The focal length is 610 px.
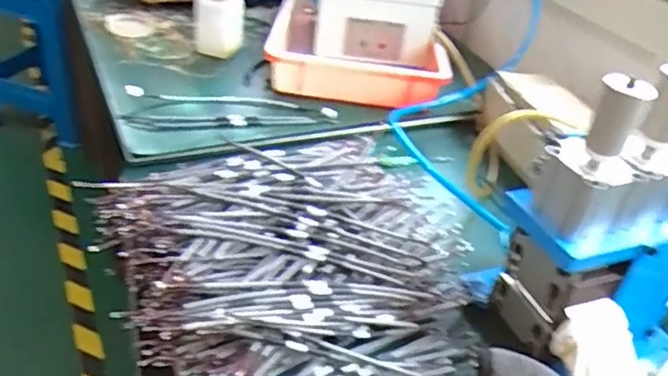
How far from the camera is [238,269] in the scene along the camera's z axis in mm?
515

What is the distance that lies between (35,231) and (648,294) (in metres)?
1.530

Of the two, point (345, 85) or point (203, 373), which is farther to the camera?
point (345, 85)

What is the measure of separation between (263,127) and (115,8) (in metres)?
0.419

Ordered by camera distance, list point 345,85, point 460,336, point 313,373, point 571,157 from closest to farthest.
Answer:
point 571,157
point 313,373
point 460,336
point 345,85

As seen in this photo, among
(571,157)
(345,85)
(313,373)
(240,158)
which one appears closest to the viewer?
(571,157)

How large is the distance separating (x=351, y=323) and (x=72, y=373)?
1.341 meters

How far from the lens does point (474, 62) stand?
1.012 m

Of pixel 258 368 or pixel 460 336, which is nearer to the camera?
pixel 258 368

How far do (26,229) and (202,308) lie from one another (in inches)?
52.62

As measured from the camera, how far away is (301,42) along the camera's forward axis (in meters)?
1.077

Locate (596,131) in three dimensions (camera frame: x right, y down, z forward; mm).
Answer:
(182, -39, 415)

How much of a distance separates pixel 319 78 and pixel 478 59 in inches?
12.99

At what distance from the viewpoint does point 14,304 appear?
163.7cm

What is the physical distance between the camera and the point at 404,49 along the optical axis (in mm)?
903

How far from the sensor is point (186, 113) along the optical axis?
0.761 m

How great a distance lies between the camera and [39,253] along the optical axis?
162.5cm

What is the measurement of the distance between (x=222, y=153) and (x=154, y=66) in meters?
0.248

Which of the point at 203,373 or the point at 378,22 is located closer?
the point at 203,373

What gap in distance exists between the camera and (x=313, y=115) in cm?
77.5

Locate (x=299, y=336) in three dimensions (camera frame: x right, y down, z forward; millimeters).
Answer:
(-27, 117, 479)

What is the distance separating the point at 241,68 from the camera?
88.0 centimetres

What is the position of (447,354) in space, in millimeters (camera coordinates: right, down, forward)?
(98, 142, 518)
